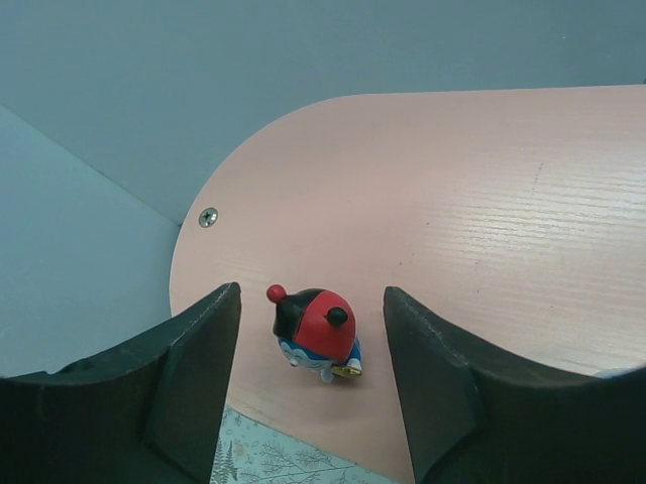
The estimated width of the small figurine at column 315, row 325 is 0.03 m.
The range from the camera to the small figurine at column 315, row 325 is 0.13 m.
